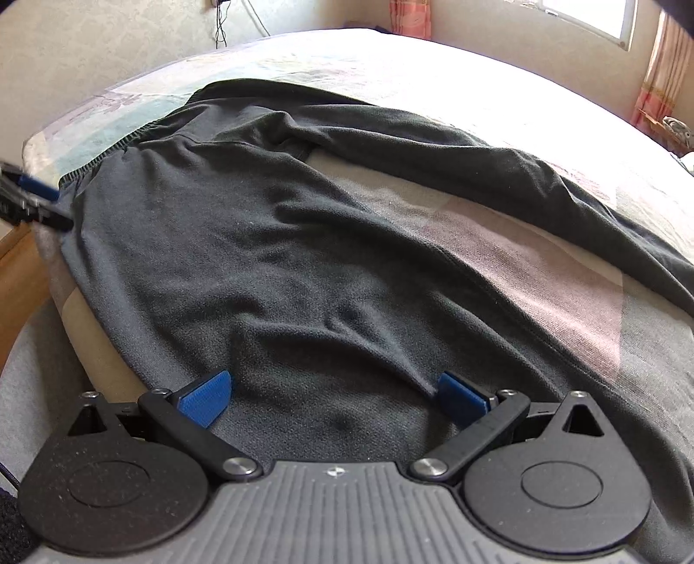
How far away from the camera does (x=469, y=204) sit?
252 millimetres

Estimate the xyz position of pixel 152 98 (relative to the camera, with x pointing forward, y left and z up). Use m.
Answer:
(0.480, 0.376, 0.405)

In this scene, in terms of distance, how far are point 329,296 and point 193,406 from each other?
104mm

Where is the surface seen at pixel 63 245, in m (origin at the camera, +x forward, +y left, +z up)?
(0.218, 0.257, 0.050)

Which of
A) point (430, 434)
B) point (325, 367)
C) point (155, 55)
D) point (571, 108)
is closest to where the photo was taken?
point (430, 434)

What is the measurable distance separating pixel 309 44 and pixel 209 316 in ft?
3.272

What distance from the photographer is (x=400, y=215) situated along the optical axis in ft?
0.774

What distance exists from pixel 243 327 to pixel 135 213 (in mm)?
172

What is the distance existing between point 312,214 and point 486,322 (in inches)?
5.28

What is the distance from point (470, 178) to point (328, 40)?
99.4cm

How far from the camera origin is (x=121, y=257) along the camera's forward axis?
205mm

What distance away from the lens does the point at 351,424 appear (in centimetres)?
14.2

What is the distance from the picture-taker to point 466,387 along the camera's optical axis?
0.383 feet

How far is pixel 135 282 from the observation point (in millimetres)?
189

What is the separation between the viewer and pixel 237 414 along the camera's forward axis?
14.6 cm

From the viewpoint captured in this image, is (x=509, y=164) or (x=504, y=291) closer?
(x=504, y=291)

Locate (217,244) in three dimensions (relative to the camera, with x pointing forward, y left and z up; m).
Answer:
(0.210, 0.084, 0.037)

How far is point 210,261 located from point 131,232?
95 millimetres

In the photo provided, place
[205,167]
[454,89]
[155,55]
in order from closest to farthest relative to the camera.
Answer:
[205,167] < [454,89] < [155,55]

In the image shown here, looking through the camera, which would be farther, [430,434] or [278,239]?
[278,239]

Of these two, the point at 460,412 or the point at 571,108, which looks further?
the point at 571,108

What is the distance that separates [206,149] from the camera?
279 mm

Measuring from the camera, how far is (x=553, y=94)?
642 millimetres
